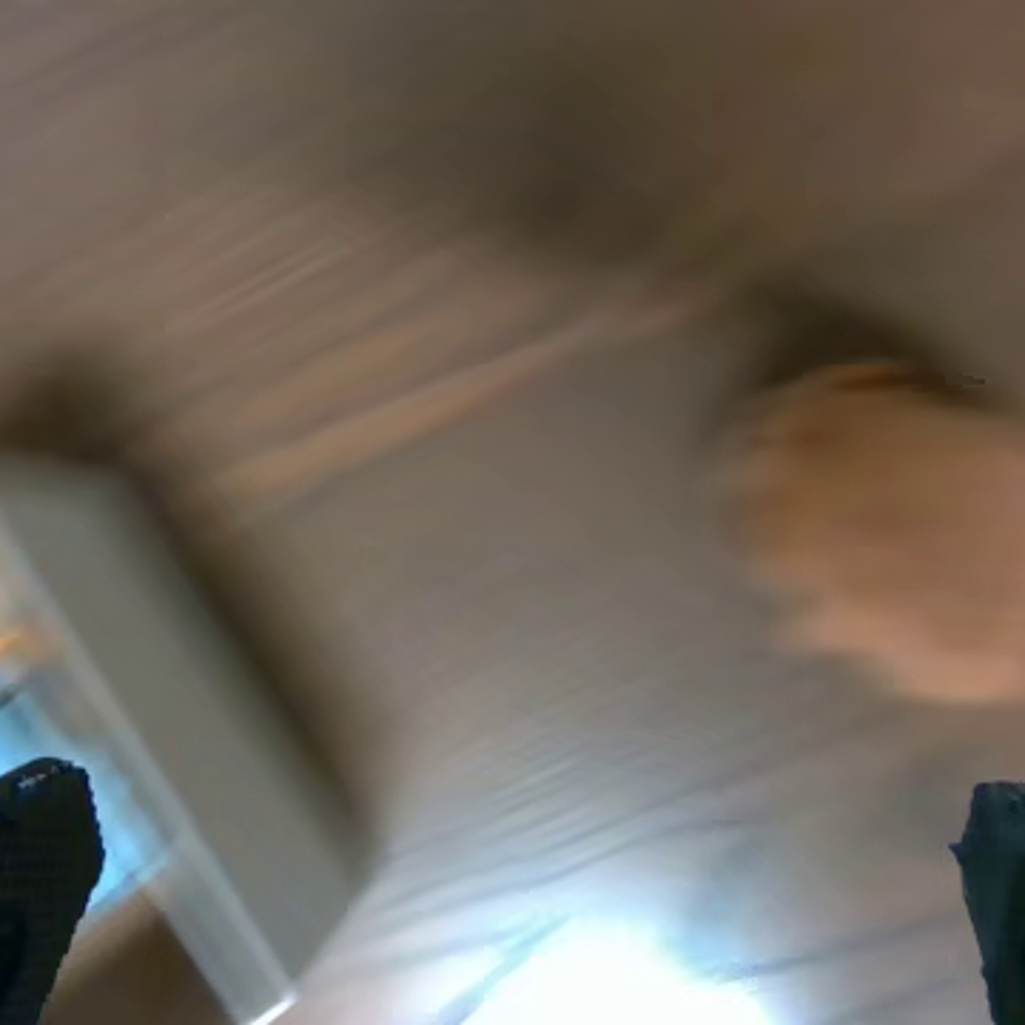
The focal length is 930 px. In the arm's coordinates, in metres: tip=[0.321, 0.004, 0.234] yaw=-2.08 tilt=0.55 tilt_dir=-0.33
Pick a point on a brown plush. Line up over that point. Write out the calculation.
Brown plush: at (923, 522)
Spot straight below the gripper: (596, 677)
Error right in the image: about 0.093 m
Error up in the image: about 0.049 m
Image right, in the arm's axes = (cos(yaw), sin(yaw)) = (cos(-2.08), sin(-2.08)) = (-0.487, -0.873)
Image up, in the arm's axes = (-sin(yaw), cos(yaw)) = (0.873, -0.487)
Move = error right * image right + error up * image up = 0.093 * (-0.487, -0.873) + 0.049 * (0.873, -0.487) = (-0.003, -0.105) m
New position = tip + move = (0.321, 0.004) + (-0.003, -0.105) = (0.318, -0.101) m
Distance to move = sqrt((-0.003)^2 + (-0.105)^2) = 0.105 m
Already lined up (within 0.02 m)? 0.105 >= 0.02, so no
